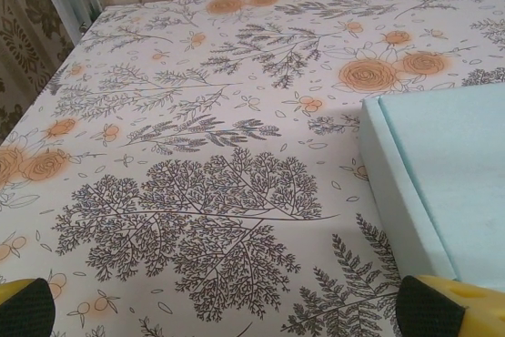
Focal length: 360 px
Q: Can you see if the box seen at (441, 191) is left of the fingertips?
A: No
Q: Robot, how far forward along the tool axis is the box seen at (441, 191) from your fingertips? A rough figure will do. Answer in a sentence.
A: Along where the gripper points, the separation between its tips and the box seen at (441, 191) is 0.05 metres.
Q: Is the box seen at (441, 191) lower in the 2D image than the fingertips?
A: No.
